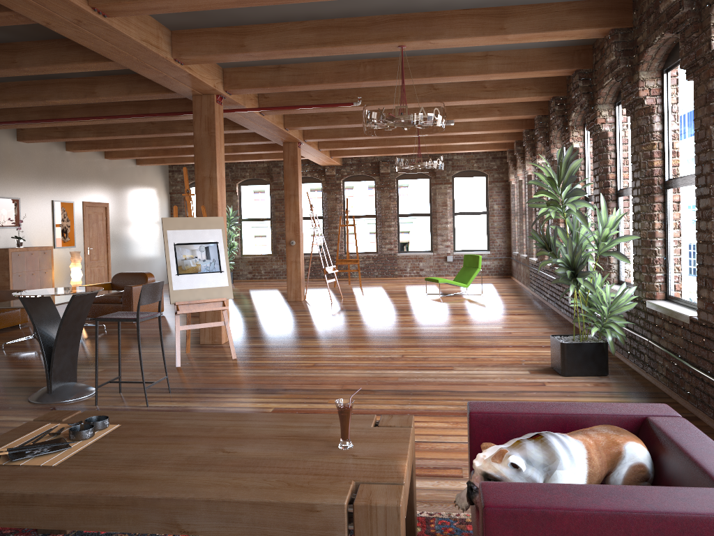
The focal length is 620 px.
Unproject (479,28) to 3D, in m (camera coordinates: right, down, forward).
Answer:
(1.13, -1.94, 5.70)

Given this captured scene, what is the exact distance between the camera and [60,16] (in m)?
4.76

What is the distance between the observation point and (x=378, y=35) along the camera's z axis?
583 cm

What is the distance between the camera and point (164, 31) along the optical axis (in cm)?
597

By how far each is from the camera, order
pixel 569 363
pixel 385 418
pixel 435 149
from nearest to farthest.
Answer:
pixel 385 418 → pixel 569 363 → pixel 435 149

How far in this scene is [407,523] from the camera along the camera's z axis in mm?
2625

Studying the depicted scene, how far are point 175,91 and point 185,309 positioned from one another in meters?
2.65

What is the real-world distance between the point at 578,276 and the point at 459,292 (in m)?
7.47

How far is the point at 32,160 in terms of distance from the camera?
455 inches

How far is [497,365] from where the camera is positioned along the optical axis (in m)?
6.11

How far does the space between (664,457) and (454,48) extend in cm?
558

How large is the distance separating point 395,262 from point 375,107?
1108 centimetres

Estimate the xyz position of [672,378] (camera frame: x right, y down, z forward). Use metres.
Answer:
(2.49, 1.10, 4.88)

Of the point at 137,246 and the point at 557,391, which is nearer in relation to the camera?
the point at 557,391

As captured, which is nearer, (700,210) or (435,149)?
(700,210)

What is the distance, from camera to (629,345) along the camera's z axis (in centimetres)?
601

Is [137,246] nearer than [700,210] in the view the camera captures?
No

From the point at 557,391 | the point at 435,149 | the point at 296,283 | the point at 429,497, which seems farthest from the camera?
the point at 435,149

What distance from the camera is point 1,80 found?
7863mm

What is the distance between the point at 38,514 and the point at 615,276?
6246mm

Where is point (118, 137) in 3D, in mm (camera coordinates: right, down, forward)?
(-4267, -1819, 11068)

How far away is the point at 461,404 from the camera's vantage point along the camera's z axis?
15.8 ft

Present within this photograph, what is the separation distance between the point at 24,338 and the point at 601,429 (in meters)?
7.52
